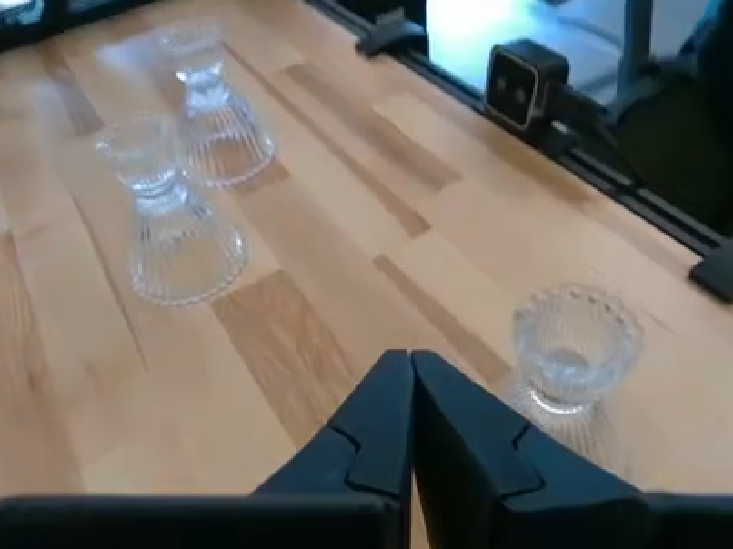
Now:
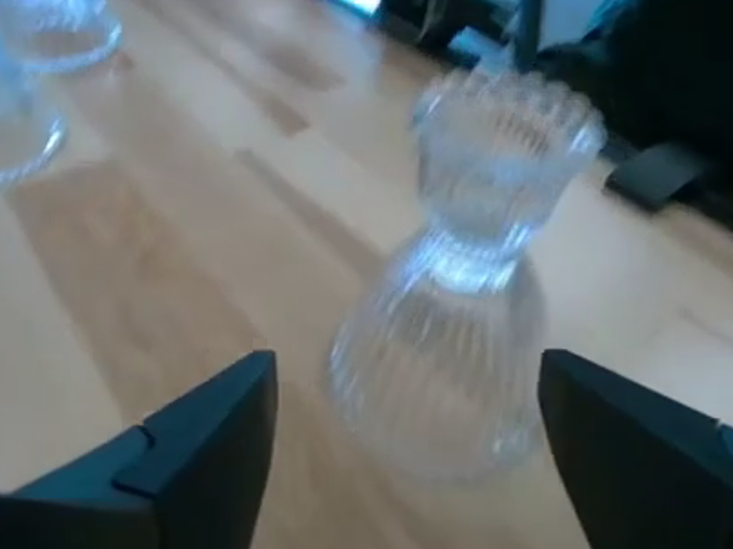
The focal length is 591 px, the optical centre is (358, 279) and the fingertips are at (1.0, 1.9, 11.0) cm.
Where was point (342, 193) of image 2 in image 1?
[462, 294]
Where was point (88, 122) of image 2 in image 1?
[261, 236]
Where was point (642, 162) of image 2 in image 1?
[724, 255]
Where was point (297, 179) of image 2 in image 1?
[423, 281]
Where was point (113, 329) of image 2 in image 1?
[304, 420]
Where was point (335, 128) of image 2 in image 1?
[453, 226]
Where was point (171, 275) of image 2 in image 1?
[338, 373]
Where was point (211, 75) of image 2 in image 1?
[348, 179]
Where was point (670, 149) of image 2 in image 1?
out of view
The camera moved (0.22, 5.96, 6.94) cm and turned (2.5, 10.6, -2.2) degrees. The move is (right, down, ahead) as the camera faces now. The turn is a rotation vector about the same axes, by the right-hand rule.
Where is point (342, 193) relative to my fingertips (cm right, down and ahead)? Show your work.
In image 1: (462, 294)
Lens distortion: small
Corrected for the turn = (462, 294) rotated by (-2.5, -10.6, 2.2) degrees = (351, 321)
Shift in y = 321 − 193 = 128 px
Pixels from centre = 321 − 279 = 42 px
Depth = (focal length × move down − pixels from centre × move ahead) ÷ shift = (591 × 5.96 − 42 × 6.94) ÷ 128 = (3522.36 − 291.48) ÷ 128 = 3230.88 ÷ 128 = 25.2 cm
Right of the camera = (x − centre x) × depth ÷ focal length = (342 − 358) × 25.2 ÷ 591 = -0.7 cm
Down from the camera = (y − centre y) × depth ÷ focal length = (193 − 279) × 25.2 ÷ 591 = -3.7 cm
Offset = (right, down, depth) − fingertips = (-0.7, -3.7, 25.2) − (1.0, 1.9, 11.0) = (-1.7, -5.6, 14.2) cm
Between the fingers? no
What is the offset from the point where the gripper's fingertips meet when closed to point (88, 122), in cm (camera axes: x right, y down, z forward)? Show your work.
In image 1: (261, 236)
Lens distortion: small
Corrected for the turn = (261, 236) rotated by (-2.5, -10.6, 2.2) degrees = (146, 254)
Shift in y = 254 − 122 = 132 px
Pixels from centre = 254 − 279 = -25 px
Depth = (focal length × move down − pixels from centre × move ahead) ÷ shift = (591 × 5.96 − (-25) × 6.94) ÷ 132 = (3522.36 − (-173.5)) ÷ 132 = 3695.86 ÷ 132 = 28.0 cm
Right of the camera = (x − centre x) × depth ÷ focal length = (88 − 358) × 28.0 ÷ 591 = -12.8 cm
Down from the camera = (y − centre y) × depth ÷ focal length = (122 − 279) × 28.0 ÷ 591 = -7.4 cm
Offset = (right, down, depth) − fingertips = (-12.8, -7.4, 28.0) − (1.0, 1.9, 11.0) = (-13.8, -9.3, 17.0) cm
Between the fingers? no
